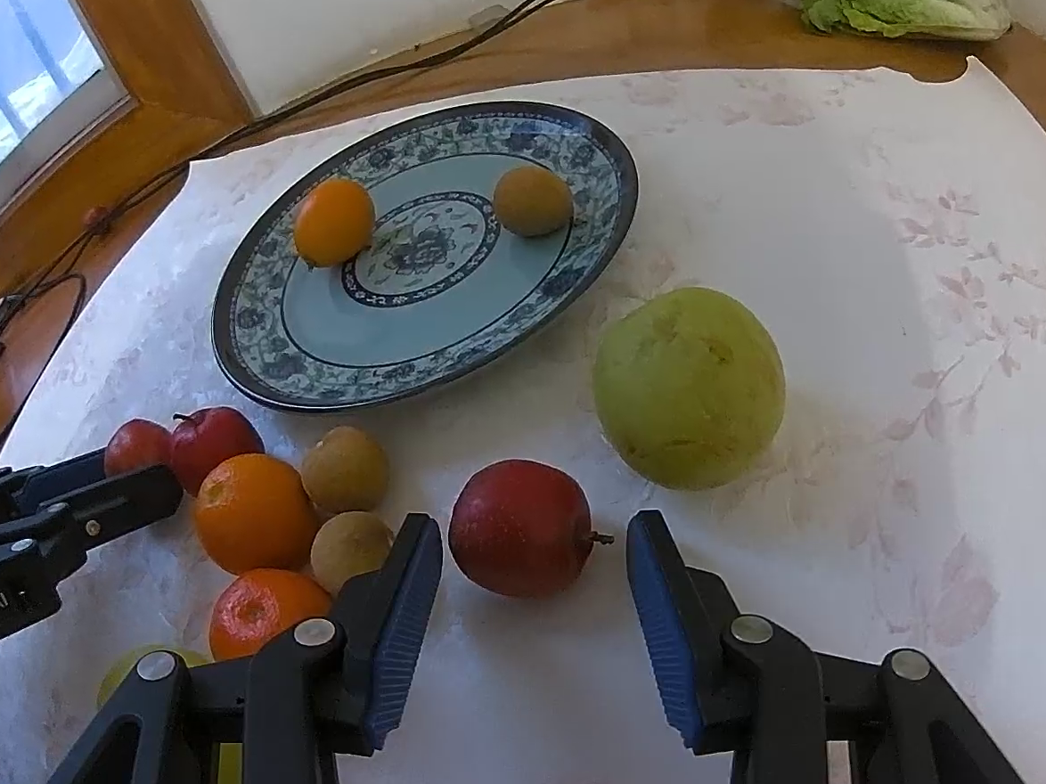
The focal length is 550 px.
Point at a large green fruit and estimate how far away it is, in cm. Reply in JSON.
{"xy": [691, 393], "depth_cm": 10.6}
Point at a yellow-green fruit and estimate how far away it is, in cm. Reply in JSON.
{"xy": [533, 200], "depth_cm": 18.1}
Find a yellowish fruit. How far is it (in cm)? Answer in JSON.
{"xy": [345, 469], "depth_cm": 13.7}
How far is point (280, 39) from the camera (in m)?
0.385
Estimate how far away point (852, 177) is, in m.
0.183
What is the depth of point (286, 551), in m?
0.130
